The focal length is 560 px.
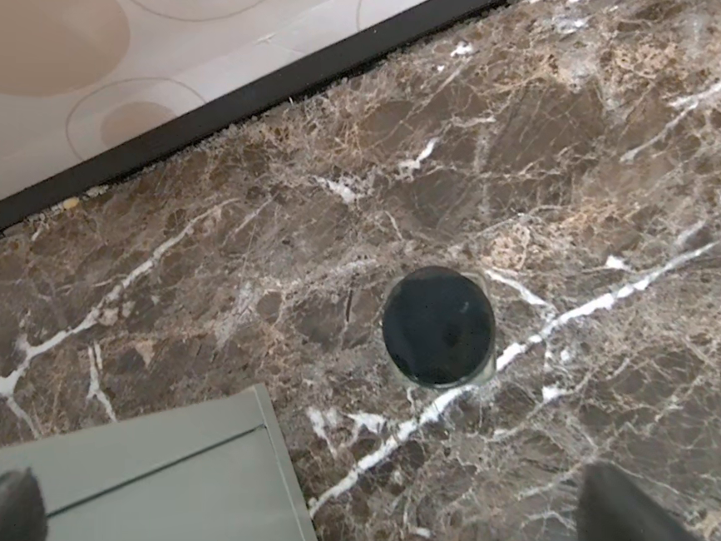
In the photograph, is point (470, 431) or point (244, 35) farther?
point (244, 35)

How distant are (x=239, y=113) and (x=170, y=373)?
0.164m

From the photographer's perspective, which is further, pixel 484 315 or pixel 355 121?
pixel 355 121

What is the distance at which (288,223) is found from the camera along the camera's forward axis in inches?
13.51

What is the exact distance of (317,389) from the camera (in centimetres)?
33.1

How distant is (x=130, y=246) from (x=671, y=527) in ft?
1.116

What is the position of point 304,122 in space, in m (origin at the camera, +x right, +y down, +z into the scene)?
(-0.037, -0.090, 0.347)

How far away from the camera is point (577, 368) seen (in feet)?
1.015

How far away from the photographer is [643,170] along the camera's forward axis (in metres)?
0.312

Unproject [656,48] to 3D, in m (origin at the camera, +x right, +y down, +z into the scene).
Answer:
(0.164, -0.118, 0.315)

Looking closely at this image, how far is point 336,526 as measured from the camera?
322 mm

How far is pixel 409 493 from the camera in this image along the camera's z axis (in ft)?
1.041

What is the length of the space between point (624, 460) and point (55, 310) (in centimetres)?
34.4

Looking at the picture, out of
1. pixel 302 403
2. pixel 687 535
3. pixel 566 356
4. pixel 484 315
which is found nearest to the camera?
pixel 687 535

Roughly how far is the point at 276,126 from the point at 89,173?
14.9 cm

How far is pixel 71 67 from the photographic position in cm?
31.2

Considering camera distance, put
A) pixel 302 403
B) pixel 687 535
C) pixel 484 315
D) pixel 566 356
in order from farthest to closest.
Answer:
pixel 302 403 → pixel 566 356 → pixel 484 315 → pixel 687 535

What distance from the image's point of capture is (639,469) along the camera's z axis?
0.301 meters

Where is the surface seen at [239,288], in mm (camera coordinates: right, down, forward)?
(-76, 8, 345)

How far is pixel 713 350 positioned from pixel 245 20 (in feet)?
0.993

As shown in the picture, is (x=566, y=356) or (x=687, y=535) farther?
(x=566, y=356)

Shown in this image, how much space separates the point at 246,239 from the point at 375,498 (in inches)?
6.06

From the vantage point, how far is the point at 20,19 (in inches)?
10.35
